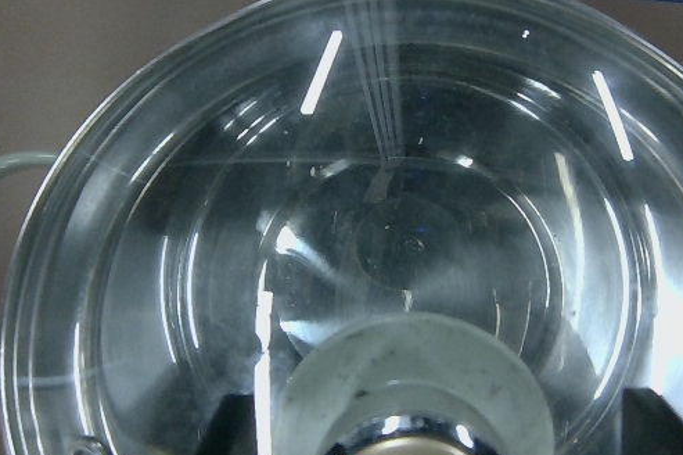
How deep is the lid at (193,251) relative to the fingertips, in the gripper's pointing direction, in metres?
~0.069 m
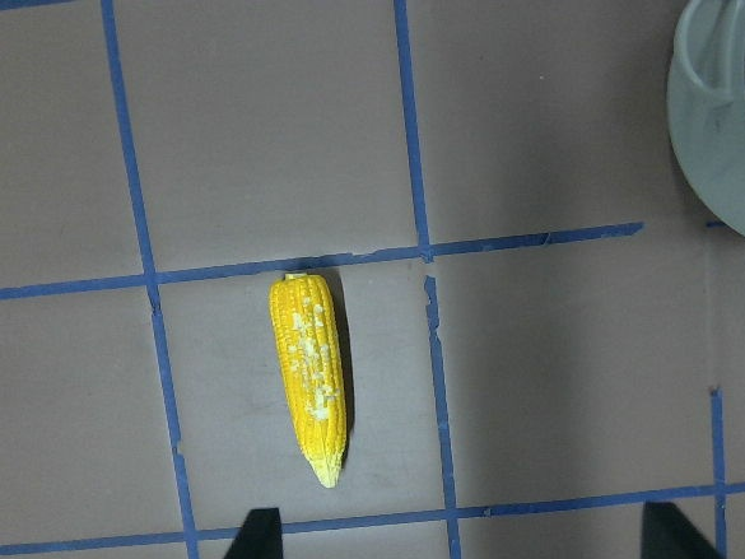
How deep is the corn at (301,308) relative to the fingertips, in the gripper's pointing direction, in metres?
~0.306 m
